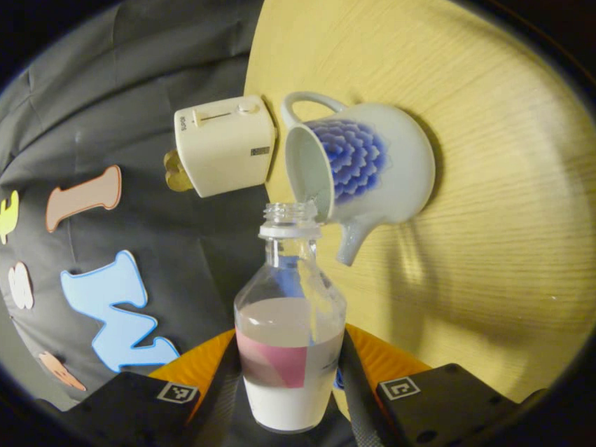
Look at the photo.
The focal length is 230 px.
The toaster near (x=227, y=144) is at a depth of 308 mm.
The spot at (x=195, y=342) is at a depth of 437 mm.
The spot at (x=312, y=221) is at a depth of 109 mm.
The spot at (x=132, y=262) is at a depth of 432 mm.
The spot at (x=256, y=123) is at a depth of 315 mm.
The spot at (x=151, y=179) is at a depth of 488 mm.
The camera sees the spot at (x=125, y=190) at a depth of 461 mm.
